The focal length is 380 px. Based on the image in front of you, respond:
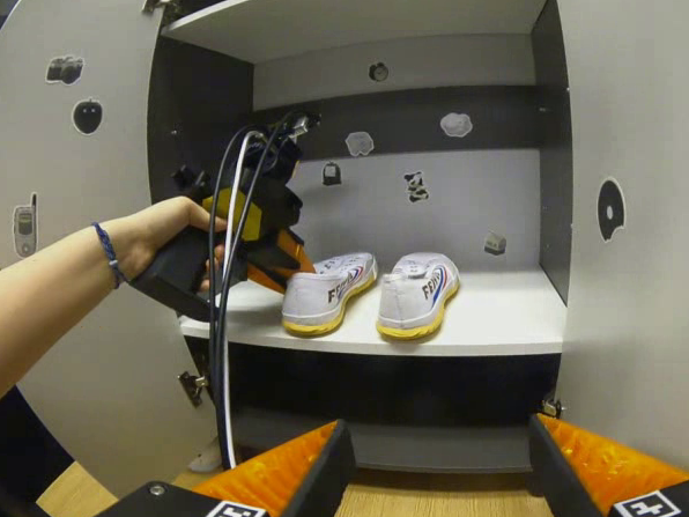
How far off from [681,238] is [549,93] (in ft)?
1.24

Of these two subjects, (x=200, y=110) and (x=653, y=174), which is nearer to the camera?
(x=653, y=174)

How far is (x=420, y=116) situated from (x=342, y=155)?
14.9 centimetres

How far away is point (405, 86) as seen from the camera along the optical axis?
0.54 metres

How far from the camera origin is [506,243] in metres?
0.56

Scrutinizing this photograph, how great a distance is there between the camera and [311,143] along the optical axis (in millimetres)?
615

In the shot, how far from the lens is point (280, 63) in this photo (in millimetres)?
587

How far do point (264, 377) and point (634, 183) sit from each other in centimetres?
68.4

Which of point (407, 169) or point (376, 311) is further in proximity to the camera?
point (407, 169)

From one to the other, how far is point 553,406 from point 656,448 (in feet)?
0.76

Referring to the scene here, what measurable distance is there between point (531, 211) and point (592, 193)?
33.8 centimetres

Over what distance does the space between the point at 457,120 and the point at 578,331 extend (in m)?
0.42

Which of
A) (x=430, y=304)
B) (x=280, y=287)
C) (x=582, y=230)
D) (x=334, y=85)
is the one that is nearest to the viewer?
(x=582, y=230)

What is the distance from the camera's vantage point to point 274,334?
419mm

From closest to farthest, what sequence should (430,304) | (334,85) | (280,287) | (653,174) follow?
(653,174) → (430,304) → (280,287) → (334,85)

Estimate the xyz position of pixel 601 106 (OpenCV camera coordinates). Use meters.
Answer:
(0.160, -0.115, 0.178)

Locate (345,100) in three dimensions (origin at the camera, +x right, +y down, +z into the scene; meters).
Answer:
(-0.012, -0.301, 0.575)

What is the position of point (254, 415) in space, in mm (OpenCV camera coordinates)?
(-164, 293, 559)

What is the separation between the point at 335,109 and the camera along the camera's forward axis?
58.4 cm

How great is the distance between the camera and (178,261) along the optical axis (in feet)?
0.98

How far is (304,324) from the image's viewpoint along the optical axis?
1.346ft

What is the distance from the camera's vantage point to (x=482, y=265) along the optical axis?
0.58 metres

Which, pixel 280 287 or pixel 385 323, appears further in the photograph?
pixel 280 287
